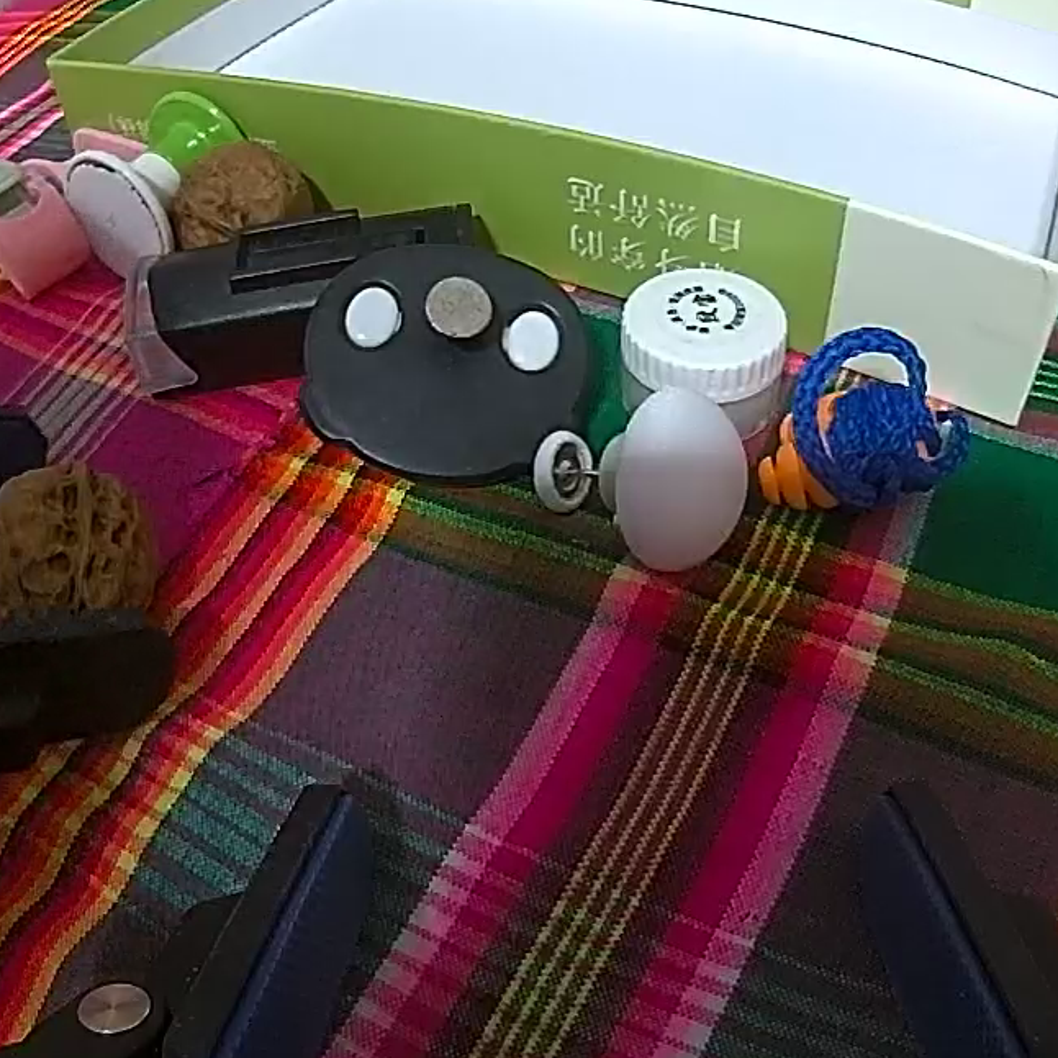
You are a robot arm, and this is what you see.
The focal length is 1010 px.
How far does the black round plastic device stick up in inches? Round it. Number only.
1

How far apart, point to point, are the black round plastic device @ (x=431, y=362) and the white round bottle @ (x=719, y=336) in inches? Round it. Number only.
2

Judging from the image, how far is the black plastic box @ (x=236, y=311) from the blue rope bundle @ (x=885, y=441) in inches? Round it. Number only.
4

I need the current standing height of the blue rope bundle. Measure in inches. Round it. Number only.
1

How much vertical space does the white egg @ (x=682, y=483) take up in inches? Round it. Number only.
1

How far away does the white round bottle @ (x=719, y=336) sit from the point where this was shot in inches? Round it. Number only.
6

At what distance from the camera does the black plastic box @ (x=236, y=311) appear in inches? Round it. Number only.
6

